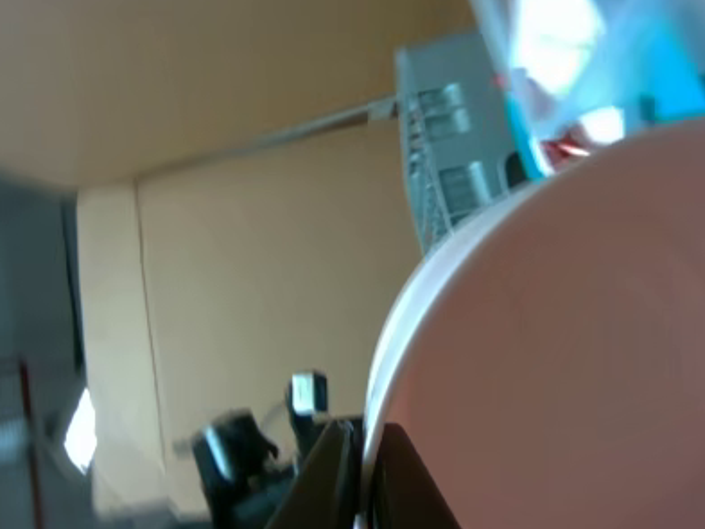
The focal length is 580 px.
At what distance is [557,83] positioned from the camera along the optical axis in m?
0.440

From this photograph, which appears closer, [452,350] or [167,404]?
[452,350]

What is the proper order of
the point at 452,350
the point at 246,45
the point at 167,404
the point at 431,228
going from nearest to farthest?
the point at 452,350
the point at 246,45
the point at 431,228
the point at 167,404

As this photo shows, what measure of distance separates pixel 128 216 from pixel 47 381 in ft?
7.287

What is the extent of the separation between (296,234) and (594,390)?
1.071 m

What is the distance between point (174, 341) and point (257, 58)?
596mm

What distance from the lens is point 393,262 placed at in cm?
118.1

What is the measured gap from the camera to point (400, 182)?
1.198 m

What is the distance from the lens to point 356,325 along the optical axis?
3.811ft

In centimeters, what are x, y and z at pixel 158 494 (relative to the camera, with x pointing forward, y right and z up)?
(111.3, -36.3, -43.0)

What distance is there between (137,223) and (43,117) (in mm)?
364

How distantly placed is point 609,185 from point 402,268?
1072 mm

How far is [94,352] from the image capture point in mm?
1134

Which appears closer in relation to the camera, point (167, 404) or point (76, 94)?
point (76, 94)

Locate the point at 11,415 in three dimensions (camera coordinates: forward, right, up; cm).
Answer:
(283.2, -163.4, -72.1)

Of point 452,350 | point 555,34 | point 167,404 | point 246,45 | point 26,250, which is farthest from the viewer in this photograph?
point 26,250

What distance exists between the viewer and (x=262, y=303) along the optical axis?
1.162m

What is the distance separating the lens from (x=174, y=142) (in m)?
0.998

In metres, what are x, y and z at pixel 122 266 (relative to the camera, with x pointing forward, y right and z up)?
(1.152, -0.451, -0.003)

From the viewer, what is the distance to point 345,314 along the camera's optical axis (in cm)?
116.5

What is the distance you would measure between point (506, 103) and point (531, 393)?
1.797ft

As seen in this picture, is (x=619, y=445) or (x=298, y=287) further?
(x=298, y=287)

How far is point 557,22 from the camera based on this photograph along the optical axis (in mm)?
411
